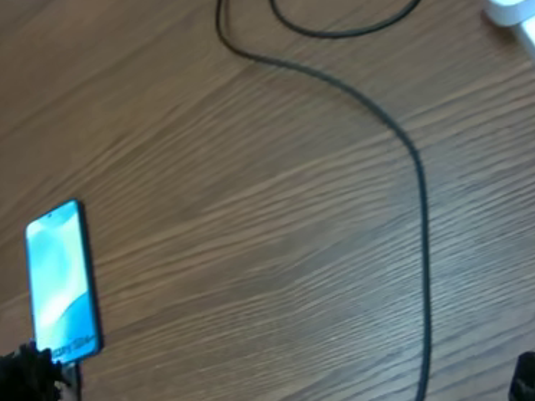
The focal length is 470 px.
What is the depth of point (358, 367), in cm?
33.3
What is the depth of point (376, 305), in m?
0.340
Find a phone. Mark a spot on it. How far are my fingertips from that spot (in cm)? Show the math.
Where the fingertips would meet: at (285, 375), depth ≈ 9.5 cm
Phone: at (65, 308), depth ≈ 44.1 cm
Ahead = object depth - fingertip depth = 44.1 - 9.5 = 34.6 cm
Right of the fingertips ≈ -21.0 cm
Down from the fingertips ≈ 6.5 cm
Distance = √(ahead² + right² + down²) = √(34.6² + (-21.0)² + 6.5²) = 41.0 cm
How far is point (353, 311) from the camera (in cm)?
34.6
